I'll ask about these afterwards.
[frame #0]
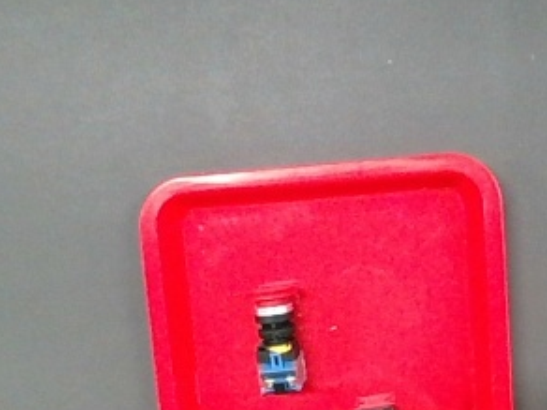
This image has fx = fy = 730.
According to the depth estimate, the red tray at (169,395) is 55.2 centimeters from the camera.
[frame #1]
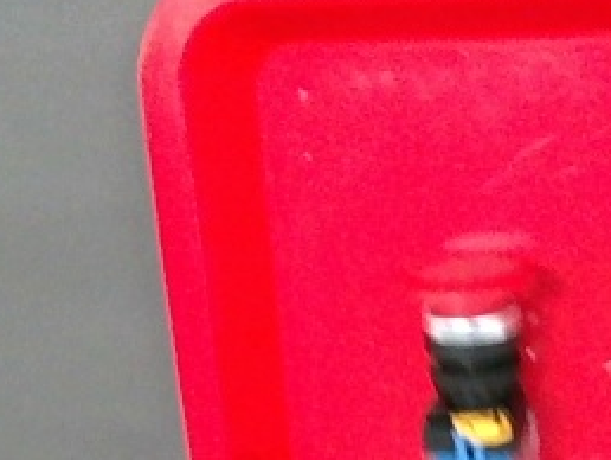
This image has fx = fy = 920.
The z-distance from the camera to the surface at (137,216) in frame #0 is 58.0 centimeters.
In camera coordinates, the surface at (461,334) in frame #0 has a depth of 53.4 centimeters.
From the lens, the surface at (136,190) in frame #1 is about 32.2 centimeters away.
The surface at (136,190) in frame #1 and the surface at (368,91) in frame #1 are 8.8 centimeters apart.
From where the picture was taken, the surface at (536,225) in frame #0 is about 52.4 centimeters away.
